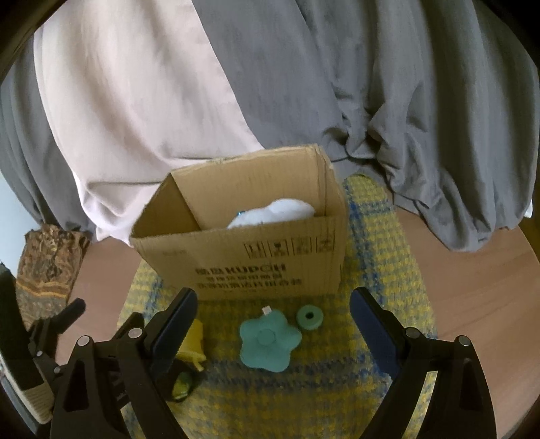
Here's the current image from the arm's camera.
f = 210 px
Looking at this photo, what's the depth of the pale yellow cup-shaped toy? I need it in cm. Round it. 20 cm
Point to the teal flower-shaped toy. (x=268, y=341)
